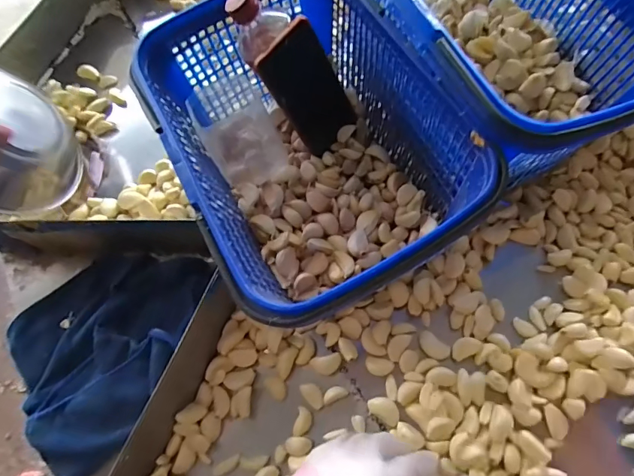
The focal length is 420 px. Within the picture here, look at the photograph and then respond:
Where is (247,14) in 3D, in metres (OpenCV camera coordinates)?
(-0.067, -0.218, 0.411)

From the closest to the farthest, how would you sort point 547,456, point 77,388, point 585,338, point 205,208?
point 205,208 < point 547,456 < point 585,338 < point 77,388

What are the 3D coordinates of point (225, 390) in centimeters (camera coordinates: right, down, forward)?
(-9.6, 16.2, 46.3)

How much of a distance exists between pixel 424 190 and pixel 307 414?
27.1cm

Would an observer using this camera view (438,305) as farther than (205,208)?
Yes

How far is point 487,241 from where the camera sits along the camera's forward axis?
0.486 metres

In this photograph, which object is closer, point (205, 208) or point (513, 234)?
point (205, 208)

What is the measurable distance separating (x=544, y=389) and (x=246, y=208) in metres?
0.357

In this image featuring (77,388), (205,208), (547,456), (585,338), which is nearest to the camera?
(205,208)

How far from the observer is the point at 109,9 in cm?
70.3

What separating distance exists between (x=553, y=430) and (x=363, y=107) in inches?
15.85

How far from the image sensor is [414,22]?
1.191 ft

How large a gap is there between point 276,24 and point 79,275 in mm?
381

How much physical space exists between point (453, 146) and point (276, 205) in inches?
7.53

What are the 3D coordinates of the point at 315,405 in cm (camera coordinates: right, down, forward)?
(-0.1, 17.1, 44.0)

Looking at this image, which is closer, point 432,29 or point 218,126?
point 432,29

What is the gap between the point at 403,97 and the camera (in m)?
0.413

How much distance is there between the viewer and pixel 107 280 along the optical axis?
0.519m

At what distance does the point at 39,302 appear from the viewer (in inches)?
20.84

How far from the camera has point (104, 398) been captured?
452 millimetres

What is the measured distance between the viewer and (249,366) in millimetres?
466

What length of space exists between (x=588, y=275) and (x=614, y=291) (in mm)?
33

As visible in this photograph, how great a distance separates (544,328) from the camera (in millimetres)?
444
